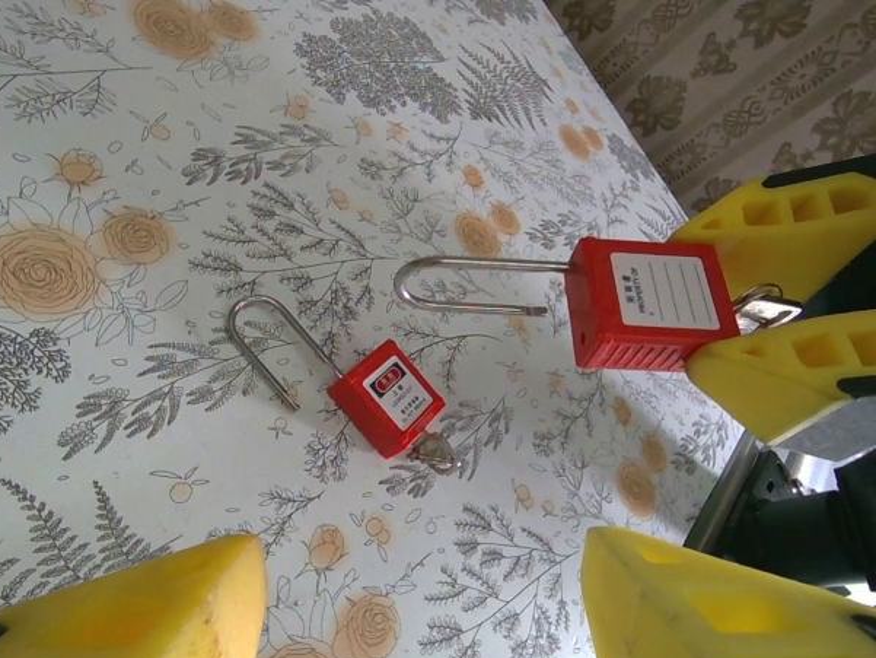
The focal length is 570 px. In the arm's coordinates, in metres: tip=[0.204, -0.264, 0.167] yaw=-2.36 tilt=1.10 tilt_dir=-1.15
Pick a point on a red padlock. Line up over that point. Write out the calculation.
Red padlock: pixel (384, 399)
Spot straight below the gripper: (187, 628)
Error right in the picture ≈ 0.068 m
Error up in the picture ≈ 0.099 m
Picture right, in the arm's axes = (cos(yaw), sin(yaw)) = (cos(-2.36), sin(-2.36)) = (-0.710, -0.704)
Picture up, in the arm's axes = (-sin(yaw), cos(yaw)) = (0.704, -0.710)
Move = error right · picture right + error up · picture up = 0.068 · (-0.710, -0.704) + 0.099 · (0.704, -0.710) = (0.021, -0.118) m
Target = tip + move = (0.204, -0.264) + (0.021, -0.118) = (0.225, -0.382) m
Length of the move = √(0.021² + (-0.118)²) = 0.120 m
Already lined up (within 0.02 m)? 0.120 ≥ 0.02, so no
